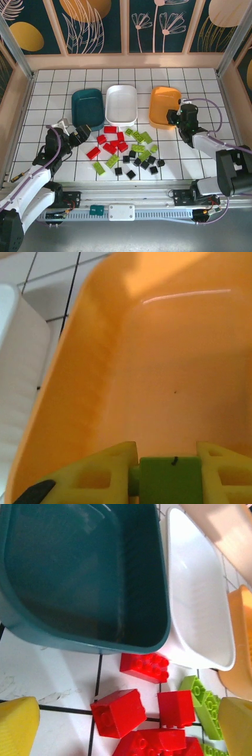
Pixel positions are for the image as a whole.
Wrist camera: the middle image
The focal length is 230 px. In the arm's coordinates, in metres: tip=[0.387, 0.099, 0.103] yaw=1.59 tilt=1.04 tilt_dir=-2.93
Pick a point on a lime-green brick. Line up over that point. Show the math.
Lime-green brick: at (170, 485)
Where the gripper would land: (205, 477)
Gap right in the image ≈ 0.011 m (measured parallel to the ground, though from here the point appears left of the landing spot)
Gap up in the image ≈ -0.013 m
Image right, in the arm's axes = (cos(yaw), sin(yaw)) = (cos(1.59), sin(1.59)) = (-0.019, 1.000)
Image up, in the arm's axes = (-sin(yaw), cos(yaw)) = (-1.000, -0.019)
Move = gap right * image right + gap up * image up = 0.011 * (-0.019, 1.000) + (-0.013) * (-1.000, -0.019) = (0.013, 0.011) m
Goal = tip + move = (0.387, 0.099) + (0.013, 0.011) = (0.400, 0.110) m
Distance to move = sqrt(0.013^2 + 0.011^2) = 0.017 m
Lined up already (within 0.02 m)? 0.017 < 0.02, so yes
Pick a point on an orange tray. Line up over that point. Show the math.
Orange tray: at (177, 373)
Where the gripper would land: (205, 477)
Gap right in the image ≈ -0.013 m
Gap up in the image ≈ 0.086 m
Image right, in the arm's axes = (cos(yaw), sin(yaw)) = (cos(1.59), sin(1.59)) = (-0.019, 1.000)
Image up, in the arm's axes = (-sin(yaw), cos(yaw)) = (-1.000, -0.019)
Move = gap right * image right + gap up * image up = -0.013 * (-0.019, 1.000) + 0.086 * (-1.000, -0.019) = (-0.086, -0.015) m
Goal = tip + move = (0.387, 0.099) + (-0.086, -0.015) = (0.301, 0.084) m
Distance to move = sqrt((-0.086)^2 + (-0.015)^2) = 0.087 m
Lined up already (within 0.02 m)? 0.087 >= 0.02, so no
